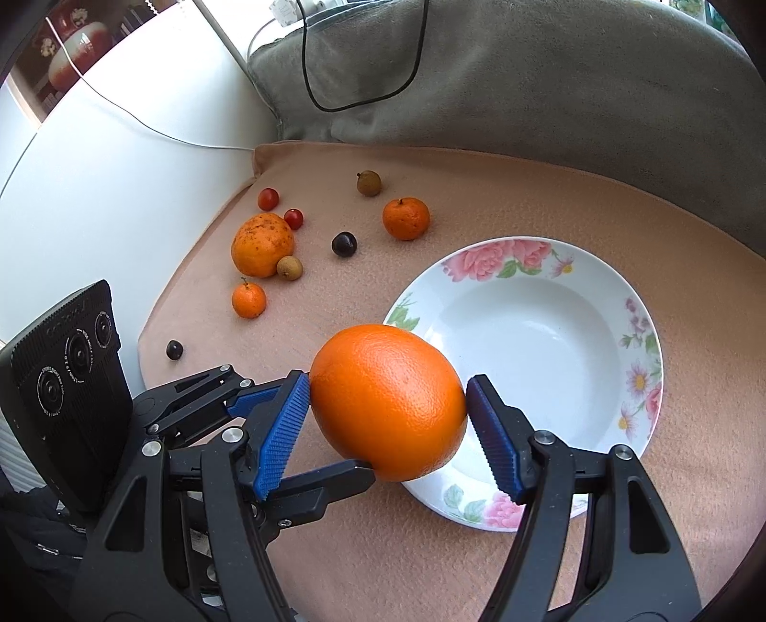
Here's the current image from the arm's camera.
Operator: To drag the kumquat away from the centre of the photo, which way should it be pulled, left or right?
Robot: Left.
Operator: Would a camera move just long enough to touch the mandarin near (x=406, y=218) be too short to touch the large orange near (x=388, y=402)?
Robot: No.
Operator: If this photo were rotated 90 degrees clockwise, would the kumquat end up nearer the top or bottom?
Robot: Top.
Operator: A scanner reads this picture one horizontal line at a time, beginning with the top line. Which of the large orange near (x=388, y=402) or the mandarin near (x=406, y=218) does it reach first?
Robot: The mandarin.
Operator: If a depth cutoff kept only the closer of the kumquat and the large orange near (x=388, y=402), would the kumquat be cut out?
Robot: Yes.
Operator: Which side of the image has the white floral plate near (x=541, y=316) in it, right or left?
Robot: Right.
